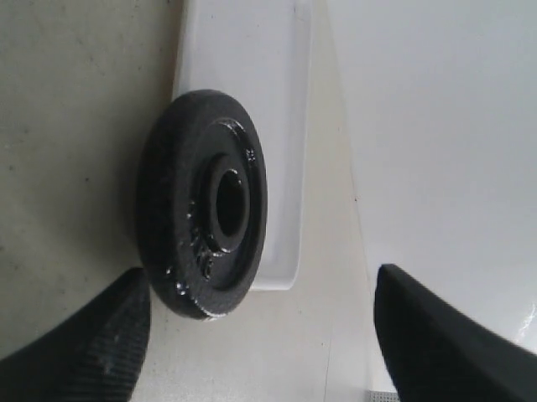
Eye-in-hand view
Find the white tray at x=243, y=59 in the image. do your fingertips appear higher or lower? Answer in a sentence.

The fingertips are lower in the image.

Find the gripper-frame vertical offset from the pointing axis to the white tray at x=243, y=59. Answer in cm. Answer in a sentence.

The up/down offset of the white tray at x=243, y=59 from the tool axis, in the gripper frame, is 5.5 cm up.

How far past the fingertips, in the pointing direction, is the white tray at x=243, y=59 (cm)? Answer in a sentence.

For the fingertips to be even with the white tray at x=243, y=59, the arm must advance 15.2 cm.

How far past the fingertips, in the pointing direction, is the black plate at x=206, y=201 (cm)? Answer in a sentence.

For the fingertips to be even with the black plate at x=206, y=201, the arm must advance 3.6 cm.

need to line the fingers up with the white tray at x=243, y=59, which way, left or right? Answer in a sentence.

With the gripper as reference, the white tray at x=243, y=59 sits to the left.

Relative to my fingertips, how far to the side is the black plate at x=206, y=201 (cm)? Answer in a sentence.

Measured sideways from the fingers, the position of the black plate at x=206, y=201 is 2.1 cm left.

